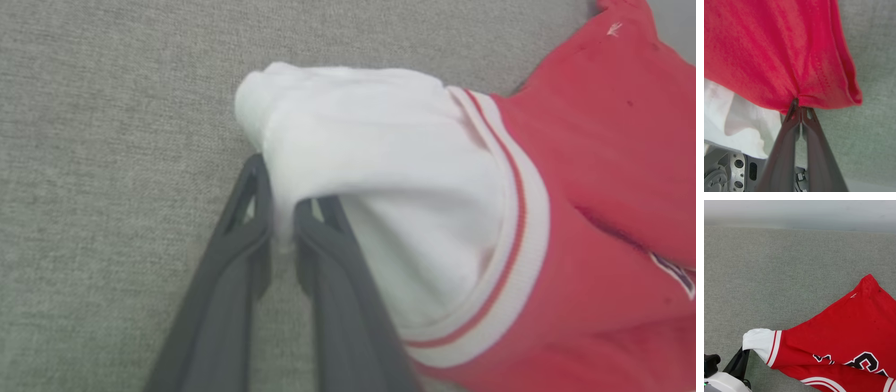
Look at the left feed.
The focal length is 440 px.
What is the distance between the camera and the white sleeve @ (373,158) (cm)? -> 9.3 cm
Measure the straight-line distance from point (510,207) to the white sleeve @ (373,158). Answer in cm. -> 3.8 cm
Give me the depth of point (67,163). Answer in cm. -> 13.0 cm
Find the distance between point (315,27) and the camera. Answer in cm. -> 19.7 cm
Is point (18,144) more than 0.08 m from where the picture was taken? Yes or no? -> yes
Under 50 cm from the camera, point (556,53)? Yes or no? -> yes
